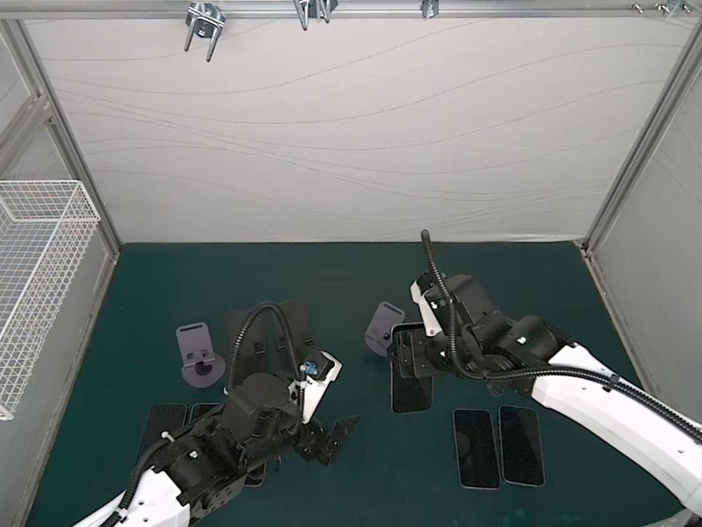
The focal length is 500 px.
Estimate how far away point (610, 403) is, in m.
0.490
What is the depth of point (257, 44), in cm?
88.3
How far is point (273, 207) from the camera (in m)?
1.177
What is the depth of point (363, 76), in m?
0.931
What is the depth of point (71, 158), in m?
1.042
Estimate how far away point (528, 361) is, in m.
0.535
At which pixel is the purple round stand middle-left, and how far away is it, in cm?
(200, 363), 97.5 cm
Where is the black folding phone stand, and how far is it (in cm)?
(243, 328), 96.0 cm
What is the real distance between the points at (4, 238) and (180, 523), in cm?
56.4
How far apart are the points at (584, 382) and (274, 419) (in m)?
0.337
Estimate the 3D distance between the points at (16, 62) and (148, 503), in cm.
81.6
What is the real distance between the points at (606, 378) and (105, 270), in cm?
112.6
